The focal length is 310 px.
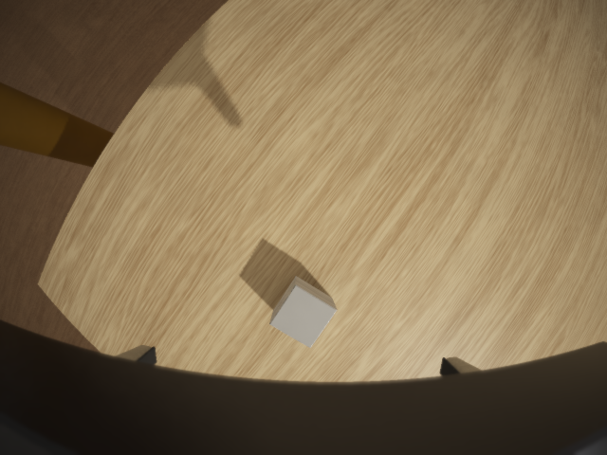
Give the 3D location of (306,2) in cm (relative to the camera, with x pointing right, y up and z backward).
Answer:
(0.3, 20.0, -22.1)

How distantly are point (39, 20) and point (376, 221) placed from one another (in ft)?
7.381

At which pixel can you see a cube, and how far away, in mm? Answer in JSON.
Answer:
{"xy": [303, 312], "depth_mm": 196}

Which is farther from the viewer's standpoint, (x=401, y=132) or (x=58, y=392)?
(x=401, y=132)

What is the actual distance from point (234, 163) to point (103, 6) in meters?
1.716

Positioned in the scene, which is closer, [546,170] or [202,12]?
[546,170]

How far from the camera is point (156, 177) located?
224mm

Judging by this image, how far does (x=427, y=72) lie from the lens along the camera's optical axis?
0.736ft

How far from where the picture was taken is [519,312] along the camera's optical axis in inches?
9.11

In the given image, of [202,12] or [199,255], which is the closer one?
[199,255]

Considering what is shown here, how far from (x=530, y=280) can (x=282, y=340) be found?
0.234 m

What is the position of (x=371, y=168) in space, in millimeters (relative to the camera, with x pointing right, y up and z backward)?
(51, 45, -226)

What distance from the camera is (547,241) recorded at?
230 millimetres

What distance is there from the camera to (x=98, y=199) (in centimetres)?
22.4

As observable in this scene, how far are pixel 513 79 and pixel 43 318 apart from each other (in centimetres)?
186.1

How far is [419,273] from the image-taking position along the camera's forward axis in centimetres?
22.9

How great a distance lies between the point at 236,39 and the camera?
222mm

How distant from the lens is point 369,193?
0.227m
